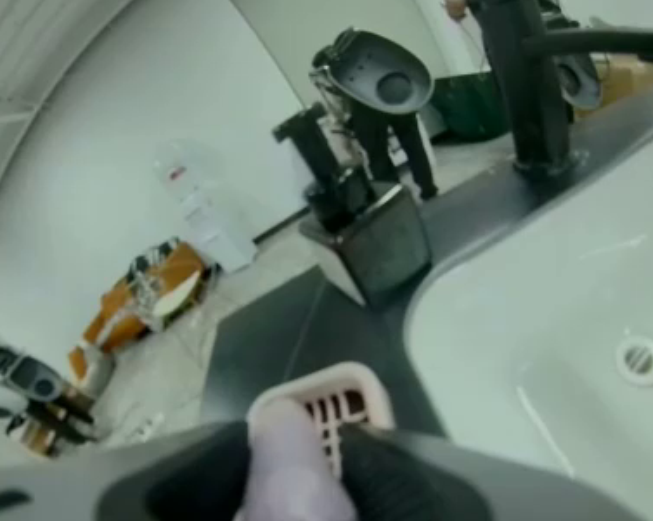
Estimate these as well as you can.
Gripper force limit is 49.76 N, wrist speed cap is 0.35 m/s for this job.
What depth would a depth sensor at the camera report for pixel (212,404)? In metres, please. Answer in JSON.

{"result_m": 0.20}

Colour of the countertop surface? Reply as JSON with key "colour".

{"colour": "dark grey"}

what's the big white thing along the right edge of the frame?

a sink basin

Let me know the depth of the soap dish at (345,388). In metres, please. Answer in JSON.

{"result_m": 0.14}

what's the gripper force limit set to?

49.76 N

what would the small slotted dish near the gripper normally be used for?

It holds a bar of soap and lets the water drain off.

